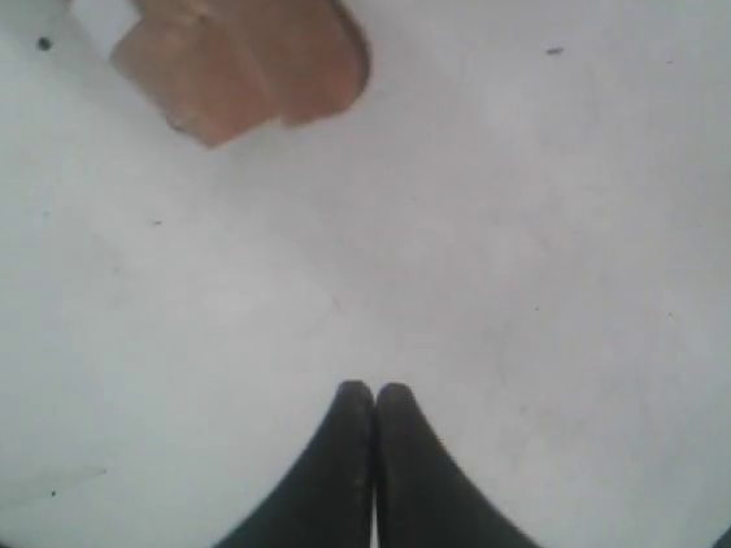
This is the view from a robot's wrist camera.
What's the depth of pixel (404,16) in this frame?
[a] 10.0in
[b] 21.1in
[a]
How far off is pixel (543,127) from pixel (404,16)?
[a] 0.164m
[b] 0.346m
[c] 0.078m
[c]
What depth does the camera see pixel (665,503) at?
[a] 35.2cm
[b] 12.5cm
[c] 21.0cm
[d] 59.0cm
[a]
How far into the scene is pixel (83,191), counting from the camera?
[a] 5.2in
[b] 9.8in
[b]
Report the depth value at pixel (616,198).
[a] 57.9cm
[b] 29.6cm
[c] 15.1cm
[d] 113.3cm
[b]
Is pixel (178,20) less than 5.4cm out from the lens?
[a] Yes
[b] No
[b]
